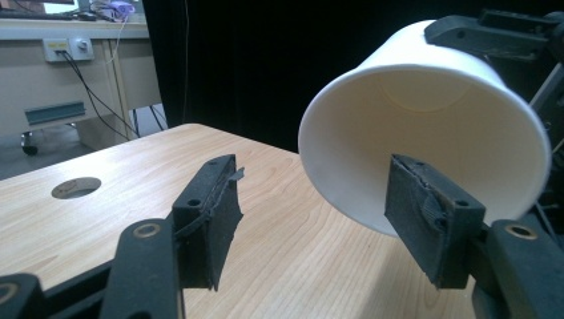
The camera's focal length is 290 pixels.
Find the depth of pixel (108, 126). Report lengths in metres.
~1.498 m.
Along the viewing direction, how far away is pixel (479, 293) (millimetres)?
~66 mm.
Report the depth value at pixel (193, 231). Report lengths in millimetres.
~71 mm.
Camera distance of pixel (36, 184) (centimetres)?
~34.5 cm.
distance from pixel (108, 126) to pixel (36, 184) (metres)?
~1.321 m.
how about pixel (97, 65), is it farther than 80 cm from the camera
Yes.
